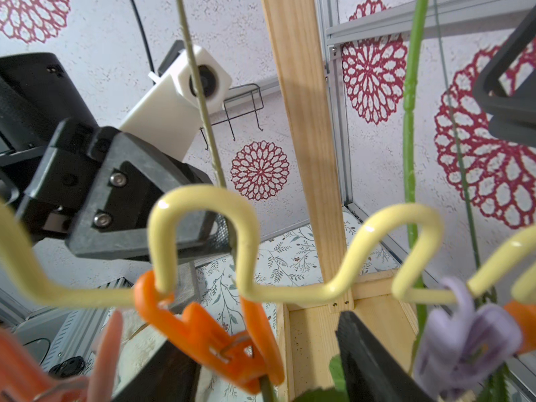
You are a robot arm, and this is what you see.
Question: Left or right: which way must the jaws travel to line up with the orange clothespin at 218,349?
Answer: Left.

